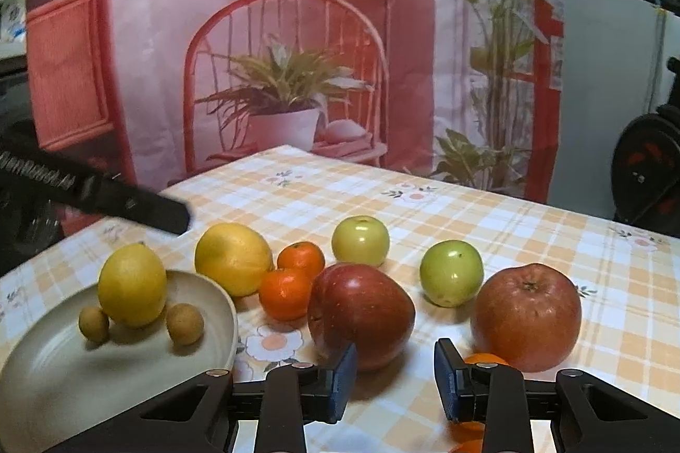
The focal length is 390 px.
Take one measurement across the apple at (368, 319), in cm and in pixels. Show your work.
Actual span ≈ 6.2 cm
Edge pixels: (309, 298), (410, 334)
Span in the image = sqrt((410 - 309)^2 + (334 - 298)^2) = 107 px
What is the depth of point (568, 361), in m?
0.223
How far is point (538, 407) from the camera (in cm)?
8.3
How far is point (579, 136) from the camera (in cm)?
133.2
